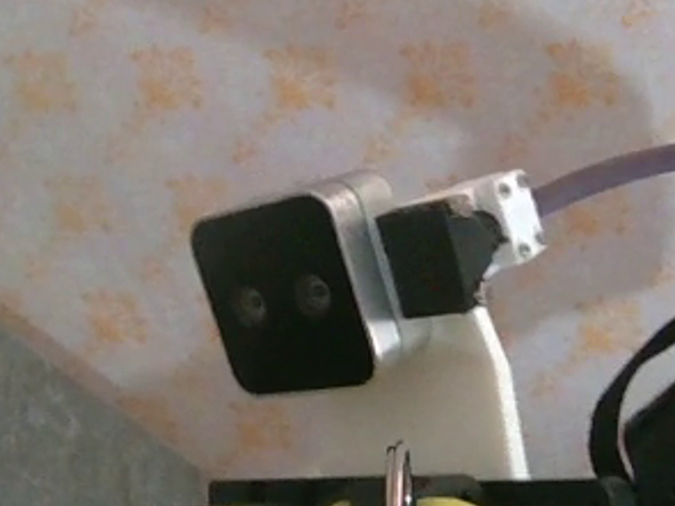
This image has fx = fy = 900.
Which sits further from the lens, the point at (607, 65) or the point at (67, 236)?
The point at (67, 236).
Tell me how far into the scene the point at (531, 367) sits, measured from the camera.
672mm.
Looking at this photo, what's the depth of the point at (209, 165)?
652mm.
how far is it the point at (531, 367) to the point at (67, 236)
365mm.
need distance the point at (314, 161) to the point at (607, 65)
210mm.
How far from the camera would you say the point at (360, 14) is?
590mm.
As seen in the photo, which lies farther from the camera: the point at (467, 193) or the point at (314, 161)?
The point at (314, 161).
